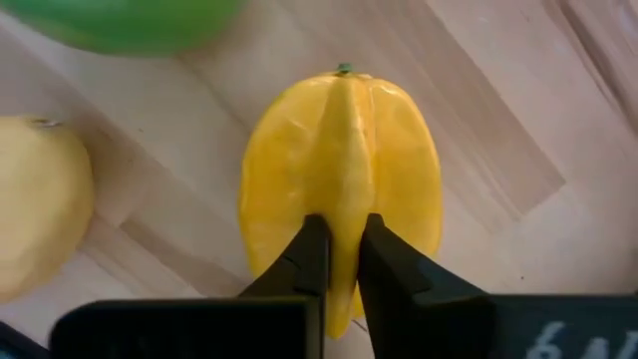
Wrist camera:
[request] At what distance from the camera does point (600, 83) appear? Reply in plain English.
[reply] Somewhere near 0.14 m.
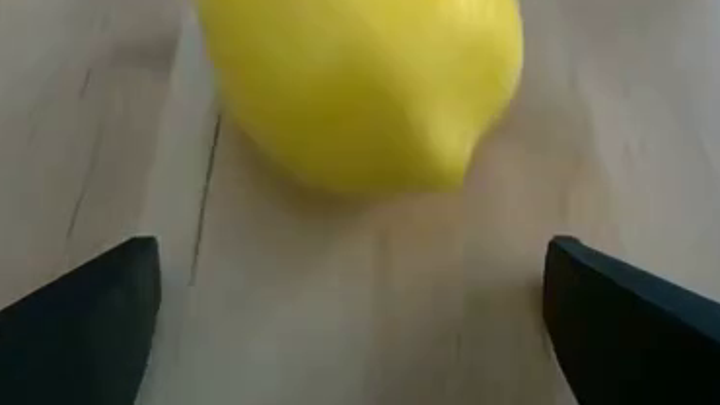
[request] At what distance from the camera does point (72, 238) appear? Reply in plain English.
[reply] Somewhere near 0.11 m.
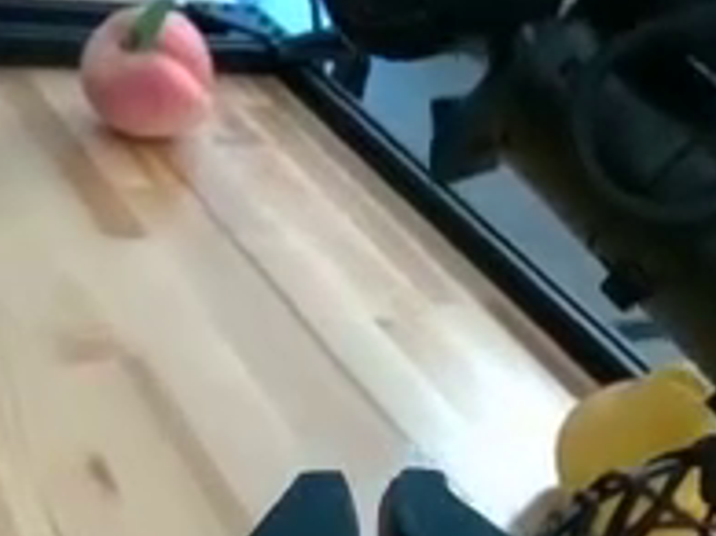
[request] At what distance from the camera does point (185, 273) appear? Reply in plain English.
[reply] Somewhere near 0.61 m.
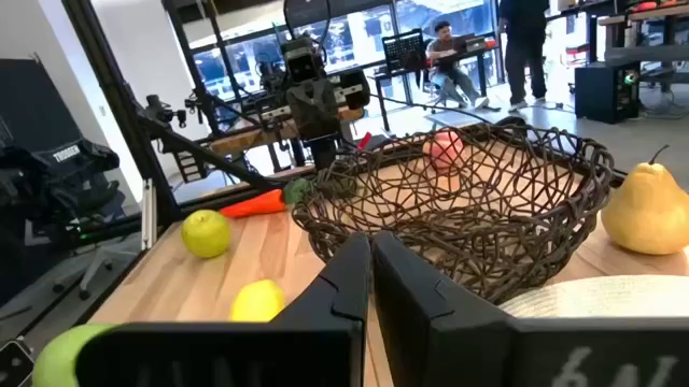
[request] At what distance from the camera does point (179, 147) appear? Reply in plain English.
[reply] Somewhere near 0.73 m.
